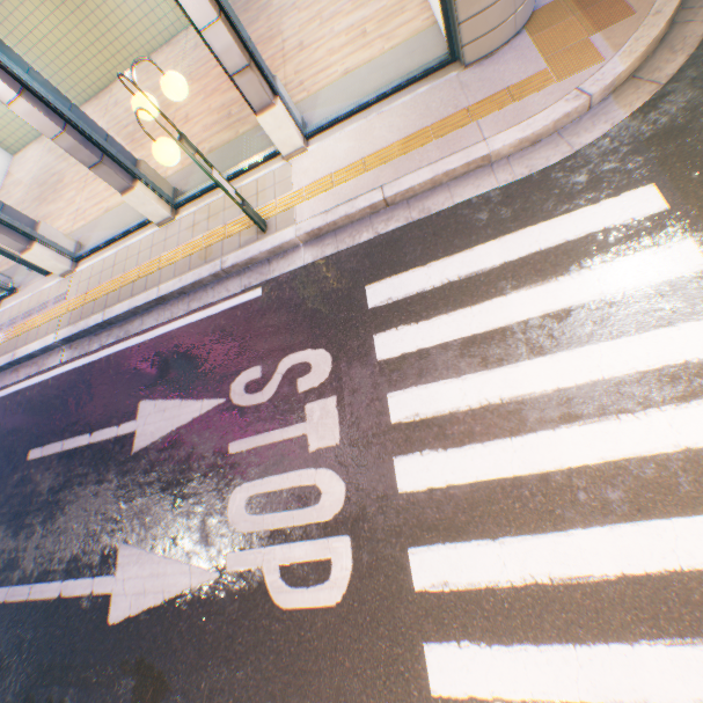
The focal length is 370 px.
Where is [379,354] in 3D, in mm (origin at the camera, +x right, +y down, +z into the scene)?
(325, 37, 4379)

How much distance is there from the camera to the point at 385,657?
10.8 feet

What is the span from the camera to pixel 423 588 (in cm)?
337

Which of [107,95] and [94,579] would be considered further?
[107,95]

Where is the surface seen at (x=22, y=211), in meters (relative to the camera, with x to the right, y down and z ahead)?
(-9.65, -4.12, 10.64)

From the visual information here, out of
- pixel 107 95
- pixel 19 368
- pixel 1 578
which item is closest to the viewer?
pixel 1 578

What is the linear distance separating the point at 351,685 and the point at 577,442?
2.93m

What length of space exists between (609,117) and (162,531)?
7334mm

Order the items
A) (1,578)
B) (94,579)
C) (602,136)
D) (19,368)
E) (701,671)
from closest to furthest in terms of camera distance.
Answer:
(701,671), (602,136), (94,579), (1,578), (19,368)

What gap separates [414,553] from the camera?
3499mm

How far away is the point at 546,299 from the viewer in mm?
3819

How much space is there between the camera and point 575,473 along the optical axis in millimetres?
3213

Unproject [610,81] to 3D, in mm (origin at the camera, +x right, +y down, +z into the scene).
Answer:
(2912, -3036, 4172)

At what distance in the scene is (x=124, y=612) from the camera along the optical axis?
4570 mm

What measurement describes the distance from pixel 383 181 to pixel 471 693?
5.46 metres

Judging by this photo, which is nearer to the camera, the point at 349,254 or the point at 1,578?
the point at 349,254

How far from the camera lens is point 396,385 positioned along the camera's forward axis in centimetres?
416

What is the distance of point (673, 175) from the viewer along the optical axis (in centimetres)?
374

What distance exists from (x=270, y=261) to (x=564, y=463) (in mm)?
4617

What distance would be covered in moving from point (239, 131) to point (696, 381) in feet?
25.9

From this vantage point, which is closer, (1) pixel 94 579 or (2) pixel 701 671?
(2) pixel 701 671

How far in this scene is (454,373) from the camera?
3938 millimetres

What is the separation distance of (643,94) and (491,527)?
494cm
